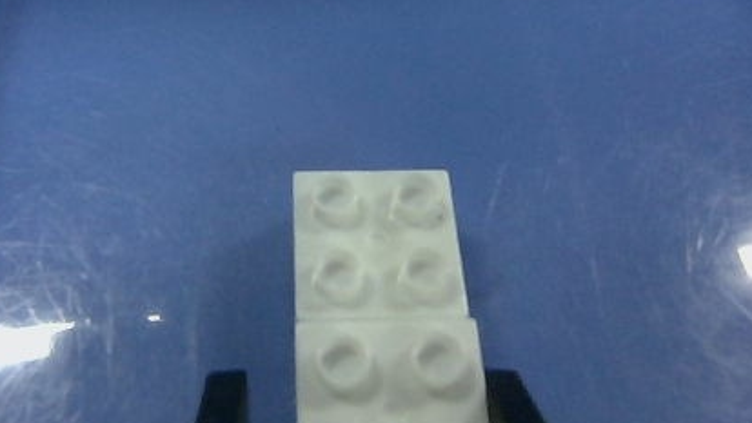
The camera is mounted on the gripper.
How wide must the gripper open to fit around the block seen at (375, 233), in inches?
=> Approximately 1.2 in.
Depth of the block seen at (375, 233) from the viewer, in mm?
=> Roughly 165 mm from the viewpoint.
